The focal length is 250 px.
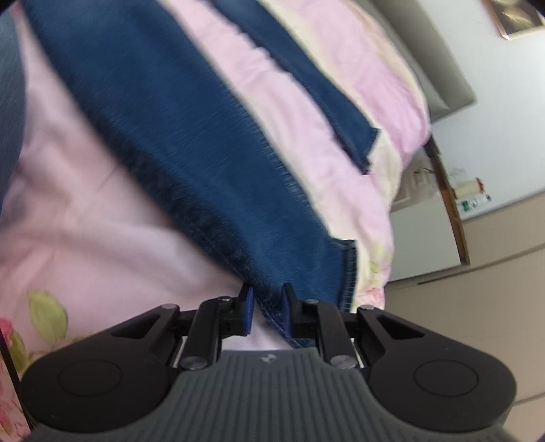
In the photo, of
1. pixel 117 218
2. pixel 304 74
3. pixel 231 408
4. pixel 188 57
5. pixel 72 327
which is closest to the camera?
pixel 231 408

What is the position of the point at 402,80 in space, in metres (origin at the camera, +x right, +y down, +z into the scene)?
(0.492, -0.551, 0.733)

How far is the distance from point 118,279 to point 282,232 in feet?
0.51

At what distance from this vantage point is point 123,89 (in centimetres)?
15.0

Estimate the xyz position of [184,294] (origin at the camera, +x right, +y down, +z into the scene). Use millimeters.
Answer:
(-57, 44, 161)

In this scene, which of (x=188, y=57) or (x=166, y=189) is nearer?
(x=166, y=189)

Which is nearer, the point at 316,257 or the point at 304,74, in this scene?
the point at 316,257

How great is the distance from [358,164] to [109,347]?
467 millimetres

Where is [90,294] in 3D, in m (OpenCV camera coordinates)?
(-0.102, 0.038, 0.116)

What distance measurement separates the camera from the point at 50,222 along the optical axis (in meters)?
0.11

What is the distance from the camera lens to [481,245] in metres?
1.18

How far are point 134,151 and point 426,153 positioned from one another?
59.07 inches

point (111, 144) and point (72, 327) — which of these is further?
point (111, 144)

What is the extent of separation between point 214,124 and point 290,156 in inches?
4.32

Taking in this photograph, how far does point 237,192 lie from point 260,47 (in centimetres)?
29.6

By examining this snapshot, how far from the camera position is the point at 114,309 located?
0.406 ft

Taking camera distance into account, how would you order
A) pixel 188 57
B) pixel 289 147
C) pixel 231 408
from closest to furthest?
pixel 231 408, pixel 188 57, pixel 289 147

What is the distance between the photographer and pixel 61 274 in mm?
106

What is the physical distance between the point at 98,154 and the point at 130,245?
0.217 ft

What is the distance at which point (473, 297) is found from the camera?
1018mm

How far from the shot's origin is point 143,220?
0.15 metres

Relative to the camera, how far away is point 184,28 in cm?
21.8

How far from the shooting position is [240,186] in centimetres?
22.4
